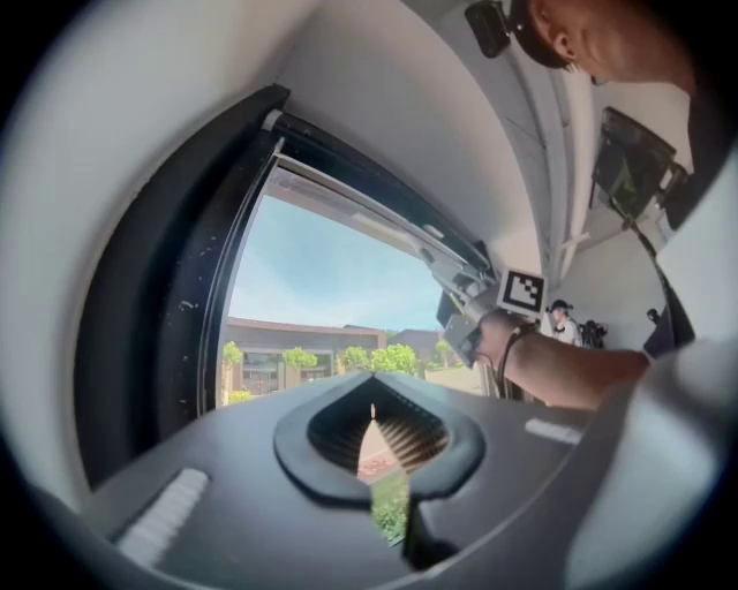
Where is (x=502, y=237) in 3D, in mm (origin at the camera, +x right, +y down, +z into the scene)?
(603, -244, 665)

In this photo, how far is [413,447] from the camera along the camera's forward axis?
72mm

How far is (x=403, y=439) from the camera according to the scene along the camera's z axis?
7.9 centimetres

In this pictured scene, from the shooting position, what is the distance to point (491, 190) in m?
0.44

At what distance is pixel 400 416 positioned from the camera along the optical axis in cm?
7.9

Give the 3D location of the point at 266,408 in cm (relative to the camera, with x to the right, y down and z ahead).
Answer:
(-4.4, 5.0, 6.1)

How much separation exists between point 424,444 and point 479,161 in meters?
0.57

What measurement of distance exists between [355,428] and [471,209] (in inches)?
26.23

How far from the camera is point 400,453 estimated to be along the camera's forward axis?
80 millimetres

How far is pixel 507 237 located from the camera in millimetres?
665

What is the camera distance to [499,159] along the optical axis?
337 mm

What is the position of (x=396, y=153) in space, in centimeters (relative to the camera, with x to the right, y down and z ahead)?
(6.4, -32.7, 35.0)

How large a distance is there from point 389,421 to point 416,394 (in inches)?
1.15

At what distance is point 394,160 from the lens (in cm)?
36.7

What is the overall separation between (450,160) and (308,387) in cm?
53.0

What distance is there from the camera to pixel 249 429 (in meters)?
0.05

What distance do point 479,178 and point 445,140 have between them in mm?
168
